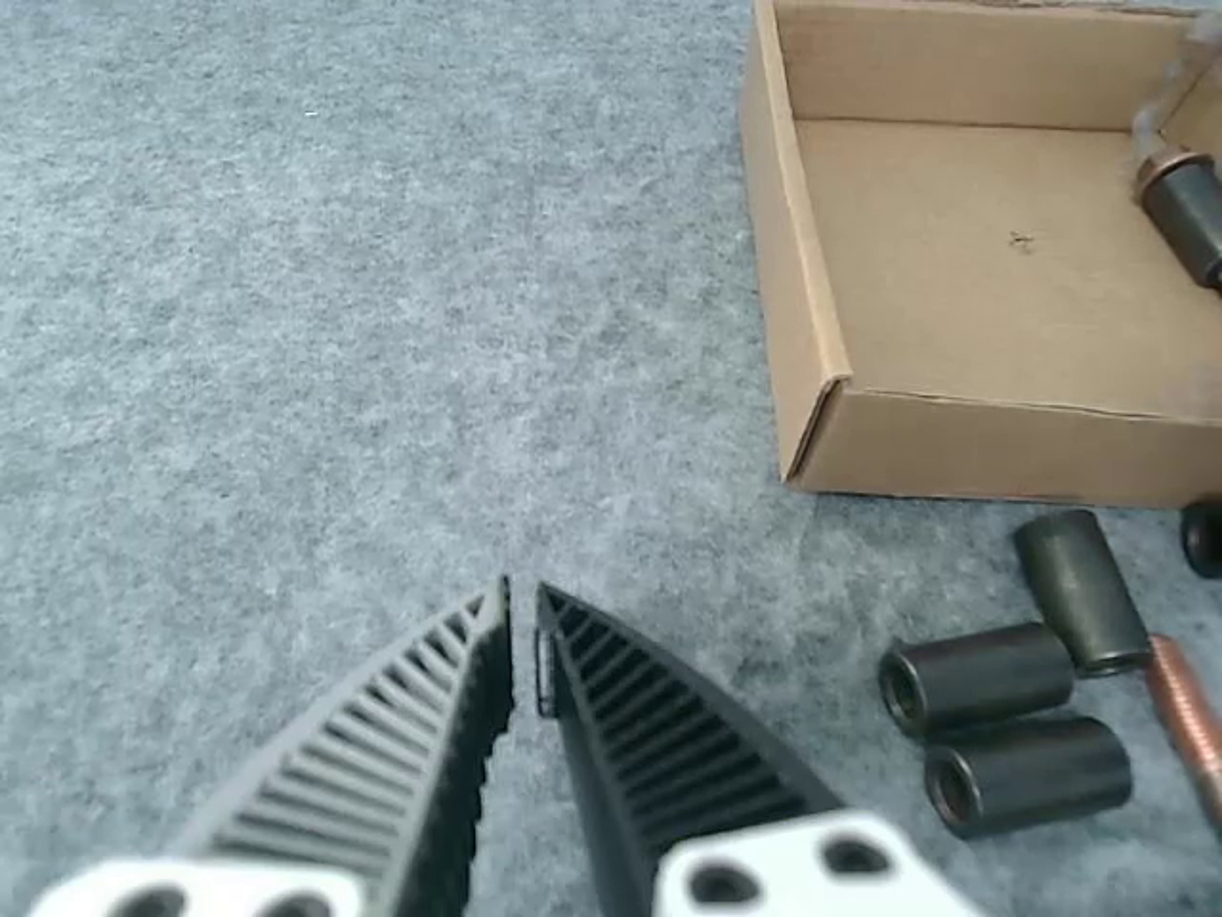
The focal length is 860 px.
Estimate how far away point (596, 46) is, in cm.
32.4
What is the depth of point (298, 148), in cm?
29.2
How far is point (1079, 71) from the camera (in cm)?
29.0
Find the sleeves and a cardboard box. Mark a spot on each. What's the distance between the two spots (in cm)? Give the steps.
Sleeves: pixel (976, 679), depth ≈ 17.3 cm
Cardboard box: pixel (991, 449), depth ≈ 19.8 cm
Difference in the image plane ≈ 4.8 cm
Depth difference = 19.8 - 17.3 = 2.5 cm
Distance = √(difference in the image plane² + depth difference²) = √(4.8² + 2.5²) = 5.4 cm
